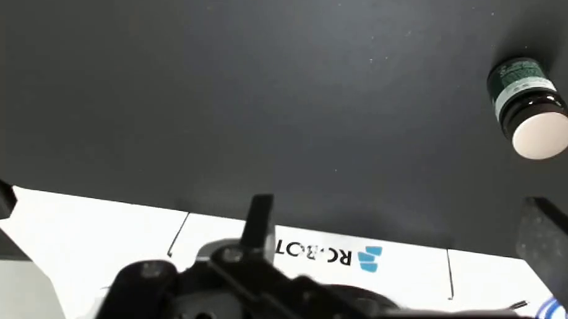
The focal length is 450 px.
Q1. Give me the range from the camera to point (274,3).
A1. The camera is 50.9 centimeters from point (274,3).

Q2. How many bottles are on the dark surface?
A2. There is one bottle.

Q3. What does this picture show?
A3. A robot's wrist camera looks over a dark grey surface with a small dark bottle on the right, and a white strip with a printed logo and black gripper parts along the bottom.

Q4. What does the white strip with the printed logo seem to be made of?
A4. Paper or smooth plastic

